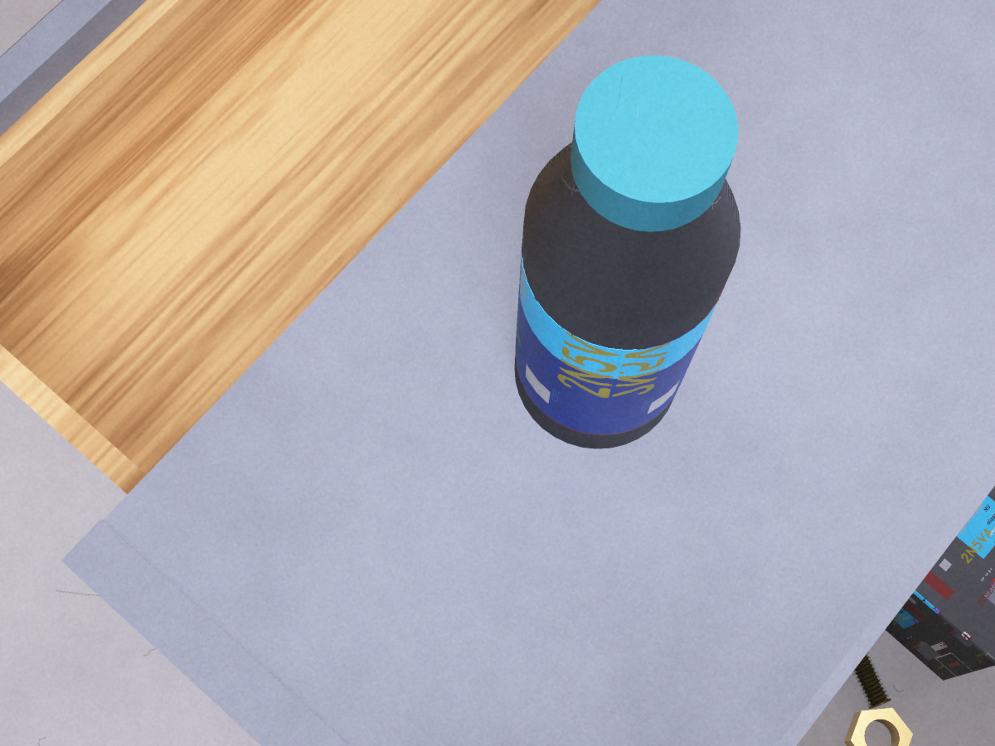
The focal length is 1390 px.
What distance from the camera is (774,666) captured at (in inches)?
14.47

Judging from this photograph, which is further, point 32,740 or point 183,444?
point 32,740

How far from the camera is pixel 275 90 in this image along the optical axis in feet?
1.723

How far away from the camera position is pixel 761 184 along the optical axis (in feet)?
1.345

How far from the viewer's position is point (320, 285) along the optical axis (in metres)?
0.501

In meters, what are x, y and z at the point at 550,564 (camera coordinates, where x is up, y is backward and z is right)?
(-0.052, -0.375, 0.014)

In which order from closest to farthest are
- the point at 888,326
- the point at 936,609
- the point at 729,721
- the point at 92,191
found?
1. the point at 729,721
2. the point at 888,326
3. the point at 92,191
4. the point at 936,609

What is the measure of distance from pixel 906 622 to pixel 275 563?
375 millimetres

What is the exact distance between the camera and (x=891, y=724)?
25.75 inches

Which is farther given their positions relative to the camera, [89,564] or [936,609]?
[936,609]

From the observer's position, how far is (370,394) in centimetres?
38.9

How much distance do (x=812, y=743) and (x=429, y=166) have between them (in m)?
0.342

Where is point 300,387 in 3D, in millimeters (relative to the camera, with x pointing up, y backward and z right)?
(-4, -390, -55)

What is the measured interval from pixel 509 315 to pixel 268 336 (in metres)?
0.130

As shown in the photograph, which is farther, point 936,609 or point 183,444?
point 936,609

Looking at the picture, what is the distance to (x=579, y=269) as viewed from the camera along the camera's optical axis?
11.04 inches

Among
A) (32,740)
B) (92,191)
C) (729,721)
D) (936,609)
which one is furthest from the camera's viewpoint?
(32,740)

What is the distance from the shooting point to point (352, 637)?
36.9 centimetres

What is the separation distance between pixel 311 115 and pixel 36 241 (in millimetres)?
110

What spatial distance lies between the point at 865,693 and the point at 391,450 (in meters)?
0.363

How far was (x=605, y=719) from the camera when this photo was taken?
0.363 meters

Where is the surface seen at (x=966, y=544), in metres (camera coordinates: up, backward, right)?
(-0.076, -0.616, 0.208)

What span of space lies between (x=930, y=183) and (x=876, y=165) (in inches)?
0.66
